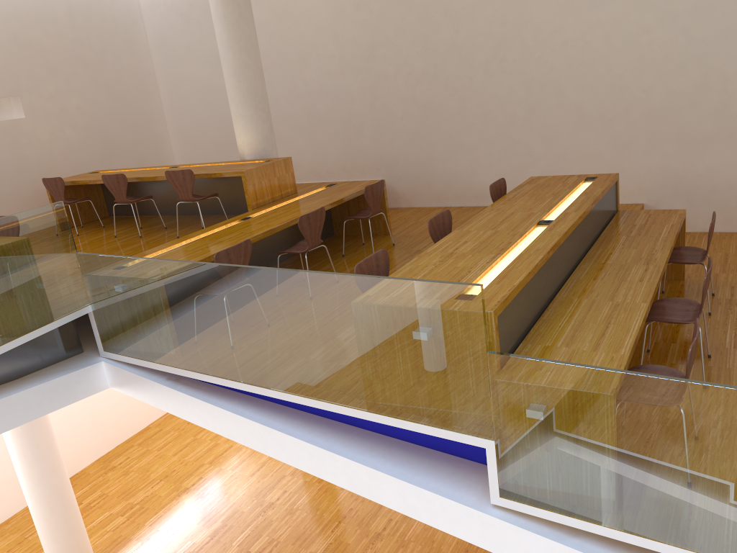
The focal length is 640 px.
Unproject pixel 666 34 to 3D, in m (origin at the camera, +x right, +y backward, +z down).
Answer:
(2.88, -6.16, -2.34)

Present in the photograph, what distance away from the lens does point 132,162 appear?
9346 millimetres

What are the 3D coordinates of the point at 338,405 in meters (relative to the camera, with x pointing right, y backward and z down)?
(-0.16, -3.51, 0.71)

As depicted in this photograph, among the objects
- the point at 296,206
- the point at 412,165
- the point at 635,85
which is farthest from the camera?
the point at 412,165

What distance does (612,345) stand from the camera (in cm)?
310

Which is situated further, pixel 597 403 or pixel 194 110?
pixel 194 110

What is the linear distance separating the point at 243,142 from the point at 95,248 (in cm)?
190

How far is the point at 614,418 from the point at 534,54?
17.1 ft

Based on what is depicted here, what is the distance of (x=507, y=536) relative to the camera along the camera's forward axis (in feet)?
10.0

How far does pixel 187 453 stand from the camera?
8853 mm

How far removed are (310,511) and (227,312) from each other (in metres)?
4.05

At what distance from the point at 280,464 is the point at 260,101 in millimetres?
4549

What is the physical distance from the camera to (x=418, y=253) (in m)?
6.14

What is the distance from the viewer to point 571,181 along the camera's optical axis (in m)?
5.41

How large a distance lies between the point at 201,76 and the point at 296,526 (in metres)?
6.26

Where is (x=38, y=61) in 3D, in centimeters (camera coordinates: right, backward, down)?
(-417, -806, -271)

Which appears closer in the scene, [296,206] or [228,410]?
[228,410]

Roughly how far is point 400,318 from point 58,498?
5.15 metres

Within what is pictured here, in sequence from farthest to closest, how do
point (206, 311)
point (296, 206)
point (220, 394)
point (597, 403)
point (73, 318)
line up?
1. point (296, 206)
2. point (73, 318)
3. point (220, 394)
4. point (206, 311)
5. point (597, 403)

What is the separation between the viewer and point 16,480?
8029 millimetres

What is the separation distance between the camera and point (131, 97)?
928cm

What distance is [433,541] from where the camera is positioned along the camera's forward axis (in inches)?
250

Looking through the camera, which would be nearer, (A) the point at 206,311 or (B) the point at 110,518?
(A) the point at 206,311
